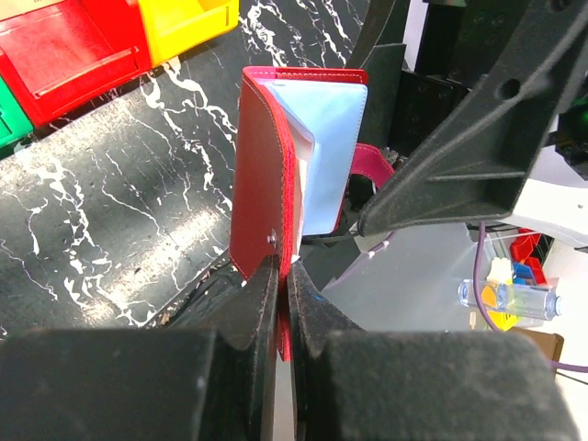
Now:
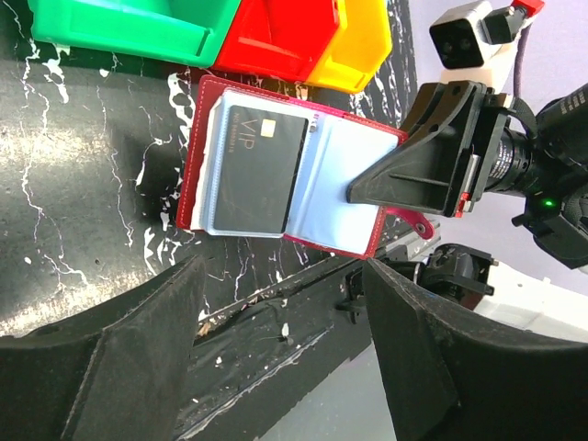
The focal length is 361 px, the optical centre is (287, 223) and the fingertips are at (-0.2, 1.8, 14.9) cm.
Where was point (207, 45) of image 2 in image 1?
[10, 122]
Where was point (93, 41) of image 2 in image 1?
out of view
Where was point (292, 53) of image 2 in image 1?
[114, 56]
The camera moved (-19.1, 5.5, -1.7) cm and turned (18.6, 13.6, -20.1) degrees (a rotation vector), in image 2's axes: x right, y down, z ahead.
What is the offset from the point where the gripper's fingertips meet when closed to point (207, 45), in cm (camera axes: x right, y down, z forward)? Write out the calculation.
Match in image 1: (10, 122)
Lens distortion: small
Corrected for the turn = (10, 122) rotated by (-18.6, -13.6, 20.1) degrees = (-78, 115)
Parallax in x = -78 - 207 = -285 px
Pixels from centre = -78 - 287 = -365 px
Depth = (focal length · move right - pixels from centre · move ahead) / parallax = (361 · (-19.1) - (-365) · (-1.7)) / (-285) = (-6895.1 - 620.5) / (-285) = -7515.6 / (-285) = 26.4 cm
Right of the camera = (x - centre x) · depth / focal length = (207 - 287) · 26.4 / 361 = -5.9 cm
Down from the camera = (y - centre y) · depth / focal length = (45 - 223) · 26.4 / 361 = -13.0 cm
Offset = (right, down, depth) - fingertips = (-5.9, -13.0, 26.4) - (-0.2, 1.8, 14.9) = (-5.7, -14.8, 11.5) cm
Would the fingertips close on that exact spot? no
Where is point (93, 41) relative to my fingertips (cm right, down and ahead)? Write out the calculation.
Match in image 1: out of view, so can't triangulate
Depth ≈ 21.0 cm
Right of the camera ≈ -11.5 cm
Down from the camera ≈ -10.7 cm
Offset = (right, down, depth) - fingertips = (-11.5, -10.7, 21.0) - (-0.2, 1.8, 14.9) = (-11.3, -12.5, 6.1) cm
Would the fingertips close on that exact spot? no
